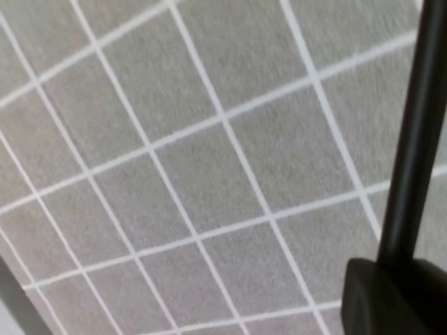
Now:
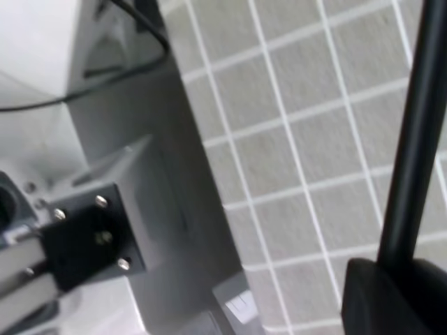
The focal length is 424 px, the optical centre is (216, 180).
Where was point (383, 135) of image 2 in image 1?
[33, 25]
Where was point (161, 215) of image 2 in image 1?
out of view
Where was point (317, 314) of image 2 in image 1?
[52, 264]
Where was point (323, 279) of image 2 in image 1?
[42, 223]
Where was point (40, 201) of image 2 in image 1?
out of view
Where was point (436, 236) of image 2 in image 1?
[131, 153]
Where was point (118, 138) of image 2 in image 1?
out of view
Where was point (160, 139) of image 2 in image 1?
out of view
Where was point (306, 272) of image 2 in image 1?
[25, 217]
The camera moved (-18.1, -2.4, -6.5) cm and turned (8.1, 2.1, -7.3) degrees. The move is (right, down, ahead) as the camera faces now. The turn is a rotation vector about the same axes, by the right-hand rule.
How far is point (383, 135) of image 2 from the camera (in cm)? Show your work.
Same point in image 1: (33, 25)
Lens distortion: small
Corrected for the turn = (33, 25) rotated by (-8.1, -2.1, 7.3) degrees = (40, 66)
Shift in x = 40 - 383 = -343 px
Pixels from centre = 40 - 216 = -176 px
Depth = (focal length · move right - pixels from centre · move ahead) / shift = (424 · (-18.1) - (-176) · (-6.5)) / (-343) = (-7674.4 - 1144) / (-343) = -8818.4 / (-343) = 25.7 cm
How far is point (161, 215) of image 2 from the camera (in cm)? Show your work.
Same point in image 1: out of view, so can't triangulate
Estimated depth ≈ 42.7 cm
